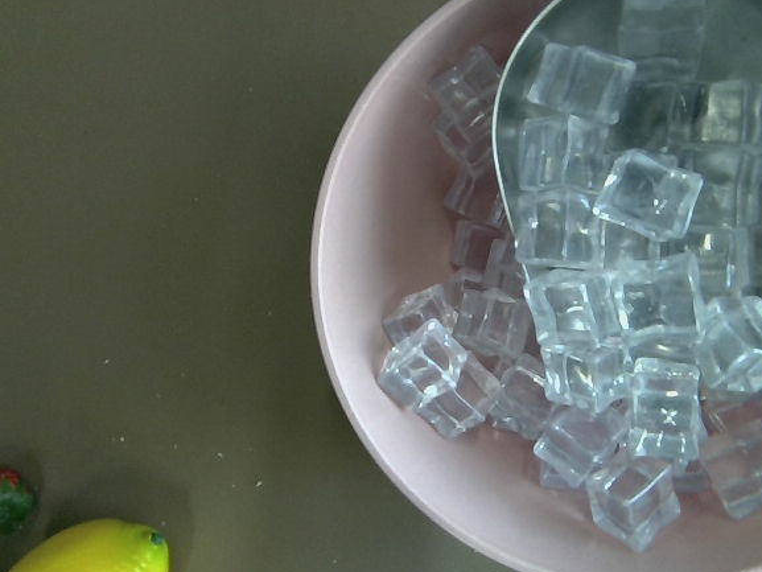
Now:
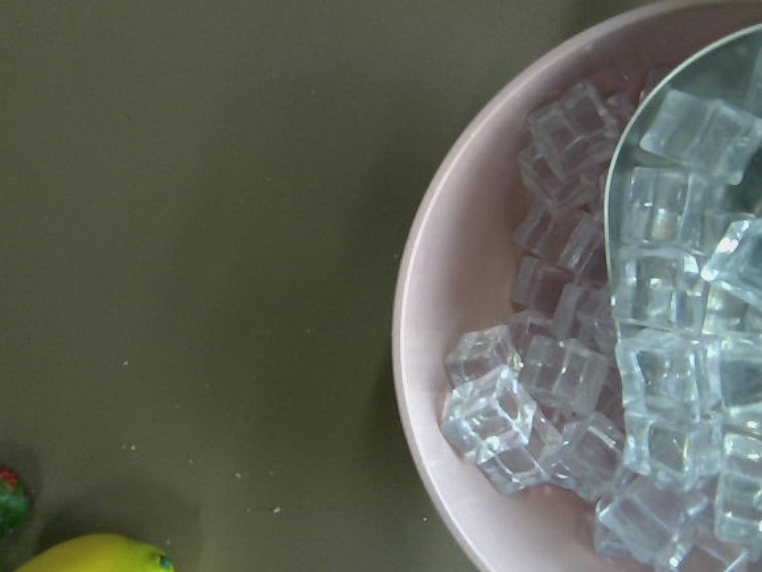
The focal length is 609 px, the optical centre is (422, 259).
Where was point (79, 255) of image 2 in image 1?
[54, 265]
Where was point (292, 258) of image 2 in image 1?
[248, 246]
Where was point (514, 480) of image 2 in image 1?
[458, 426]
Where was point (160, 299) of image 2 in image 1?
[131, 298]
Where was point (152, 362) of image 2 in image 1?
[130, 357]
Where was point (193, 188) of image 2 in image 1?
[150, 191]
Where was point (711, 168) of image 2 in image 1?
[591, 111]
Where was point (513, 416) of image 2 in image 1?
[443, 365]
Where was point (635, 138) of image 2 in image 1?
[522, 92]
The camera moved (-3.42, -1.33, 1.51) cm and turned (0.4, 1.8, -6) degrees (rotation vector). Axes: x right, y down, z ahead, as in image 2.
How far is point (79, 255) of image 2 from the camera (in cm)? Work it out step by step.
In image 1: (54, 265)
Lens distortion: small
Without the rotation = (54, 265) rotated by (-0.4, -1.8, 6) degrees = (29, 229)
Disparity in x = 29 - 79 = -50 px
Pixels from centre = 29 - 422 = -393 px
Depth = (focal length * move right - pixels from centre * move ahead) / disparity = (609 * (-3.42) - (-393) * 1.51) / (-50) = (-2082.78 - (-593.43)) / (-50) = -1489.35 / (-50) = 29.8 cm
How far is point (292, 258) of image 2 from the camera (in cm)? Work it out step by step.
In image 1: (248, 246)
Lens distortion: small
Without the rotation = (248, 246) rotated by (-0.4, -1.8, 6) degrees = (229, 231)
Disparity in x = 229 - 292 = -63 px
Pixels from centre = 229 - 422 = -193 px
Depth = (focal length * move right - pixels from centre * move ahead) / disparity = (609 * (-3.42) - (-193) * 1.51) / (-63) = (-2082.78 - (-291.43)) / (-63) = -1791.35 / (-63) = 28.4 cm
